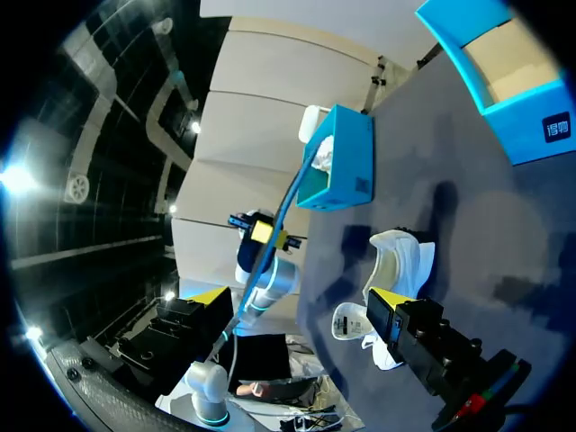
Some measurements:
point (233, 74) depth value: 1.51 m.
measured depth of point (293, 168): 2.07 m.
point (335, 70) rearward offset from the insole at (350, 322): 1.33 m.
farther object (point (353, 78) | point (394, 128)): Point (353, 78).
